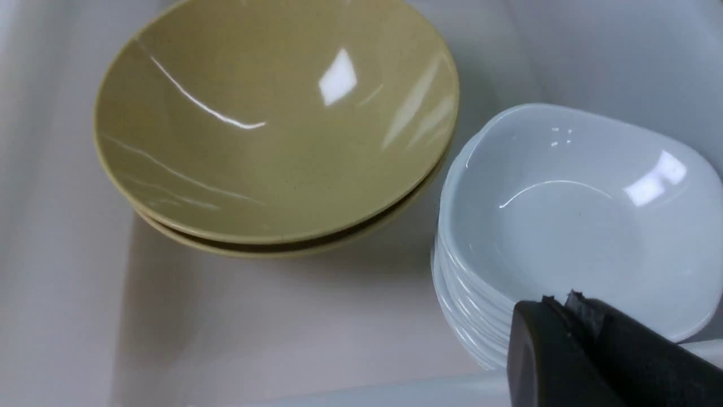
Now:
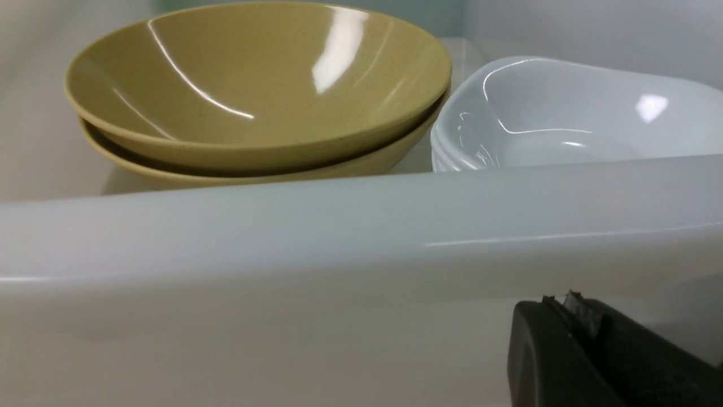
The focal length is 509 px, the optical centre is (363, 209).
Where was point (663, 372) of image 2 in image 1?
on the gripper
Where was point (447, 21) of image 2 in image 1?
out of view
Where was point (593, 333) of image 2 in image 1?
on the gripper
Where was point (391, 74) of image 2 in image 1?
[399, 73]
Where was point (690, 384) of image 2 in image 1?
on the gripper
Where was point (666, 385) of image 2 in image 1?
on the gripper
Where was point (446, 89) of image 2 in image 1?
[453, 131]
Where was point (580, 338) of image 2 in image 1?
on the gripper
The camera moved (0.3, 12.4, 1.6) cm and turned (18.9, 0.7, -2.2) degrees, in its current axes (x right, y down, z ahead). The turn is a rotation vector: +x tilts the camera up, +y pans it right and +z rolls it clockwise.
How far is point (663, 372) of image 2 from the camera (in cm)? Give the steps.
Match in image 1: it moves with the camera, so can't triangulate
Depth by eye ≈ 8.7 cm
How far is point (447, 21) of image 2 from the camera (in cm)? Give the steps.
Match in image 1: out of view, so can't triangulate
Depth by eye ≈ 58.6 cm
